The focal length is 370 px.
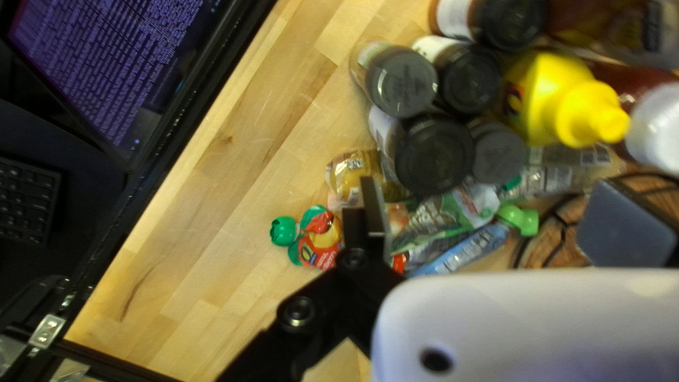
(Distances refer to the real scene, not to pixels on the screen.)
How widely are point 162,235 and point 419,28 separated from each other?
325 mm

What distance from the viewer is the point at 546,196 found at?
0.40 meters

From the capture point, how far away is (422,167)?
9.59 inches

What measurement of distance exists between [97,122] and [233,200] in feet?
0.46

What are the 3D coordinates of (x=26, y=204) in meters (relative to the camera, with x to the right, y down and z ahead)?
(-0.448, 0.029, 0.543)

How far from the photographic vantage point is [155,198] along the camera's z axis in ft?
1.22

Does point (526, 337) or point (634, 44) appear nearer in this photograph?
point (526, 337)

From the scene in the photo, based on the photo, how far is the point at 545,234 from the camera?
0.41m

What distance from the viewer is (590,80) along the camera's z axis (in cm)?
23.4

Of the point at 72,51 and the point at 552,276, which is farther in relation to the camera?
the point at 72,51

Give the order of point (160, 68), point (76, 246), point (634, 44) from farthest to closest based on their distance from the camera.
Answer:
point (76, 246) > point (160, 68) > point (634, 44)

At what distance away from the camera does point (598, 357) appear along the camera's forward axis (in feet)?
0.21

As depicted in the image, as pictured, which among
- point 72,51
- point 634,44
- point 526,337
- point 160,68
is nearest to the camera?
point 526,337

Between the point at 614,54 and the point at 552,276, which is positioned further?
the point at 614,54

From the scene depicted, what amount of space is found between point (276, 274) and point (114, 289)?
0.18 meters

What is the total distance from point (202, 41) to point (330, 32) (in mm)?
106

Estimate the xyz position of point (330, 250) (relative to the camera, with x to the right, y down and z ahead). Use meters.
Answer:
(-0.002, 0.068, 0.383)

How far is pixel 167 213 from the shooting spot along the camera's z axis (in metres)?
0.38

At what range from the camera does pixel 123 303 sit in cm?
42.1

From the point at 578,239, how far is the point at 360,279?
0.11m

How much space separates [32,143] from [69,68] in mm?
263

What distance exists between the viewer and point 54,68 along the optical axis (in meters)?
0.35

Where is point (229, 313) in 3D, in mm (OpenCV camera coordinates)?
(-123, 154, 444)
